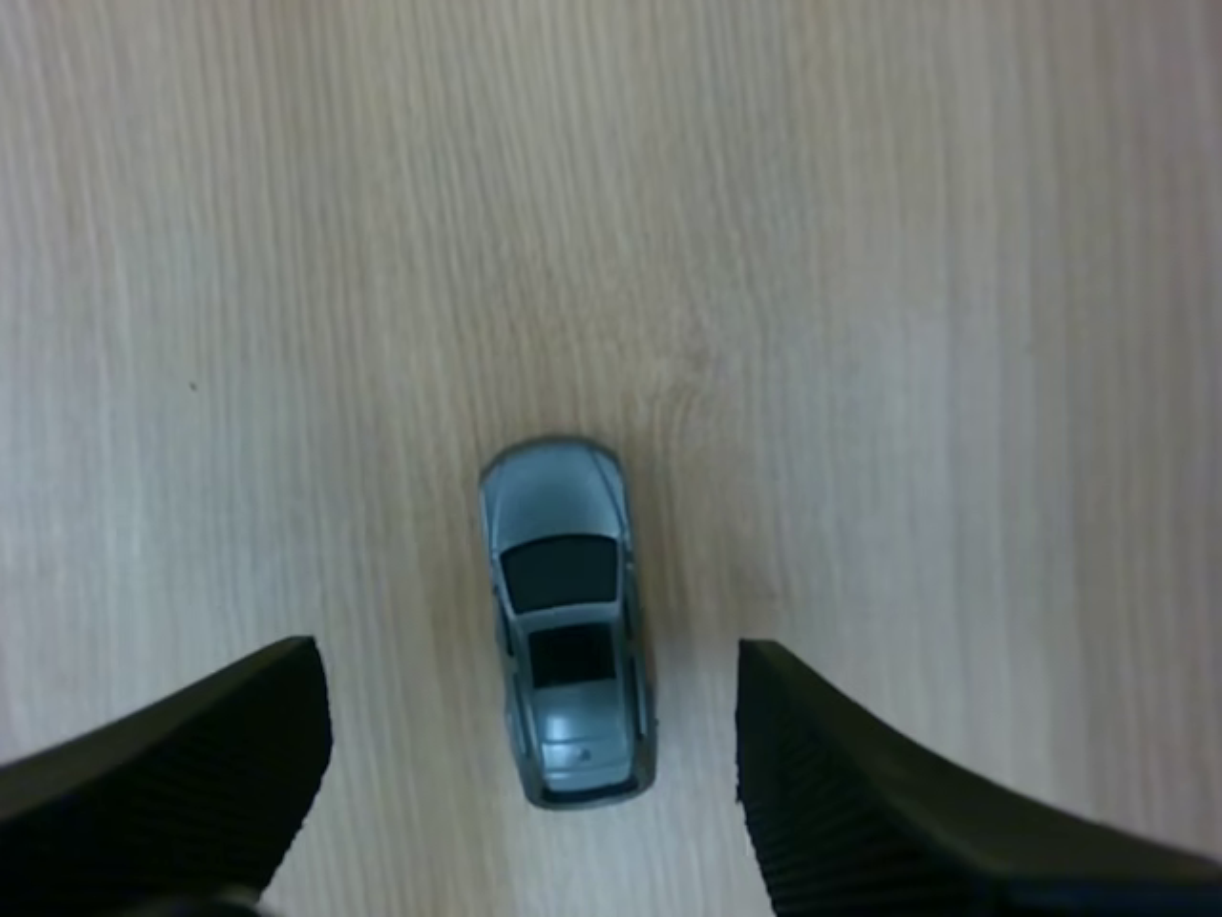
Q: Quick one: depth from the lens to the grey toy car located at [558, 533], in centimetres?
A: 12.5 centimetres
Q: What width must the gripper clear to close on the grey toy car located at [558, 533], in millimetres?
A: 24 millimetres
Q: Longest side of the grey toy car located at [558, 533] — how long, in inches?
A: 2.5 inches
